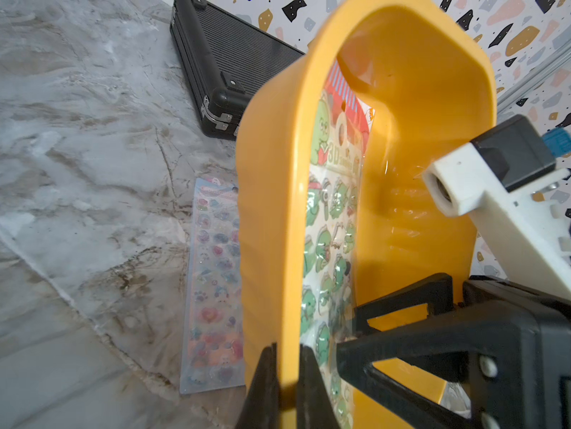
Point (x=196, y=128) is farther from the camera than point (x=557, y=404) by 0.23m.
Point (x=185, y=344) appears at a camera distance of 0.18m.
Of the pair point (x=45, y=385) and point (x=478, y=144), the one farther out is point (x=45, y=385).
